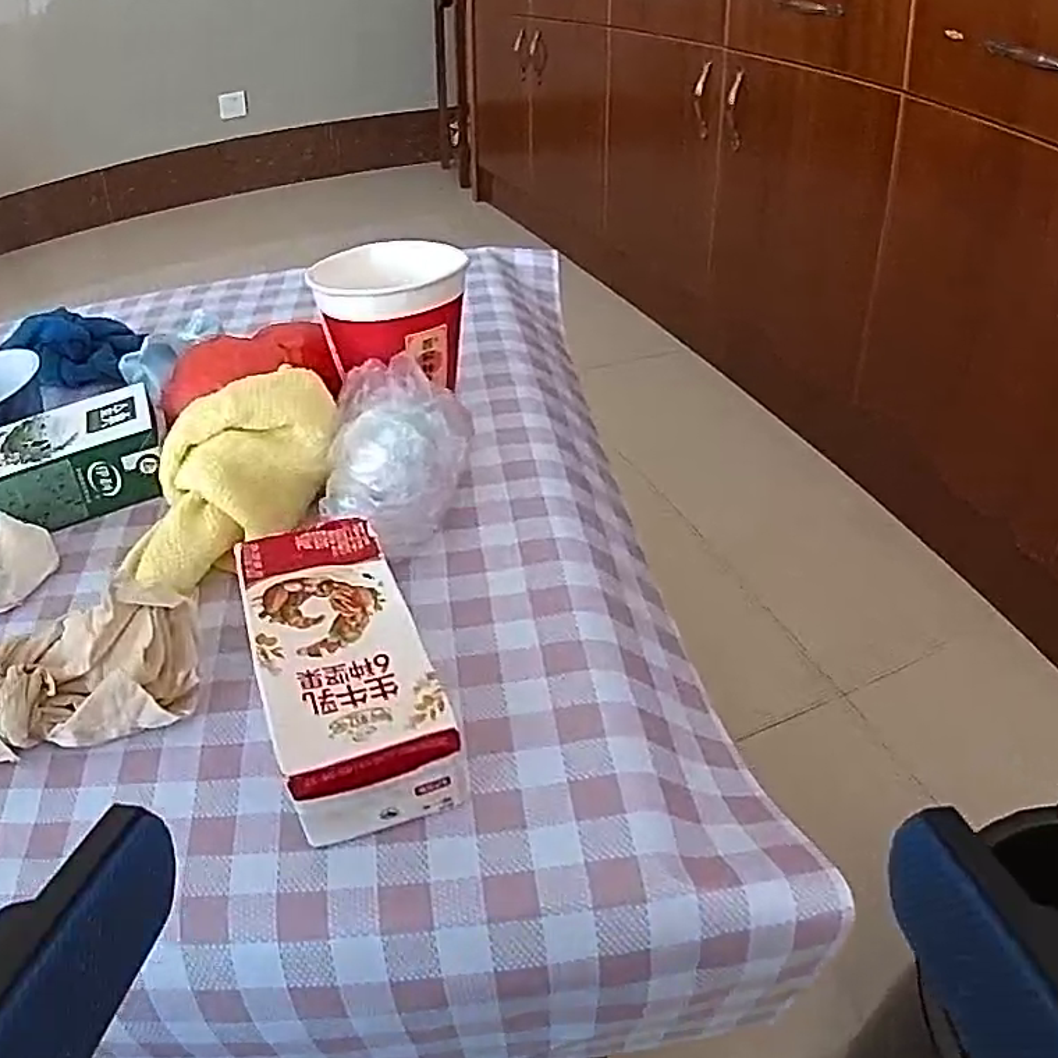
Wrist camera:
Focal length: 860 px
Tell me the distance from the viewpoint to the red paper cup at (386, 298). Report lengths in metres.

about 0.353 m

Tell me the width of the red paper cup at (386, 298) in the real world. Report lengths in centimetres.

about 6.6 cm

